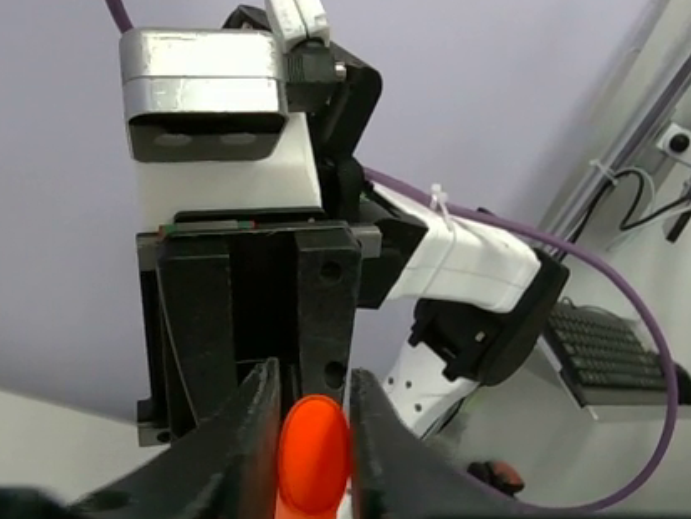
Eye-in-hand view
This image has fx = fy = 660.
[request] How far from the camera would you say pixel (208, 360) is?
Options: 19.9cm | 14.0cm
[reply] 19.9cm
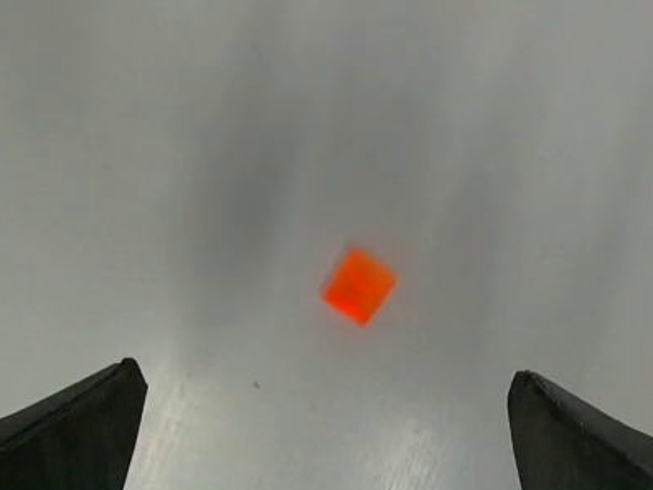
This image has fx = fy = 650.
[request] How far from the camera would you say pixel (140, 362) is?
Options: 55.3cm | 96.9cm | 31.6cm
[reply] 31.6cm
